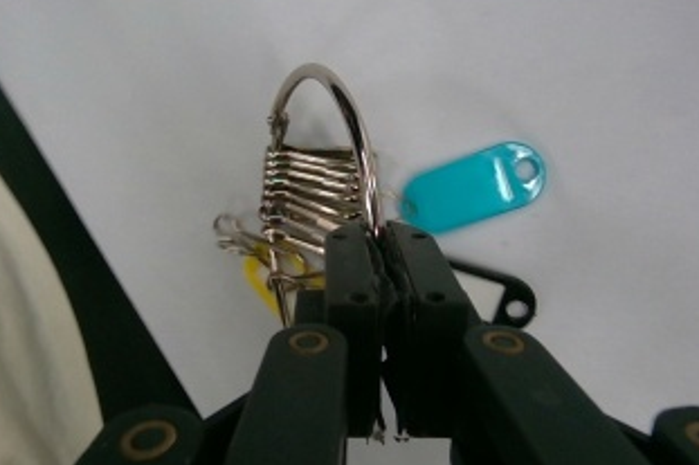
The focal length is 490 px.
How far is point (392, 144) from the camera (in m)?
0.17
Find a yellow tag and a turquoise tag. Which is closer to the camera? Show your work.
Yellow tag: at (259, 279), depth: about 18.7 cm
Turquoise tag: at (473, 187), depth: about 15.7 cm
Depths: 15.7 < 18.7
Closer to the camera: turquoise tag
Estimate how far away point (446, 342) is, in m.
0.08
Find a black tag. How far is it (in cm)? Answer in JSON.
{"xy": [504, 297], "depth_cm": 16.7}
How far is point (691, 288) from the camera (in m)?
0.15
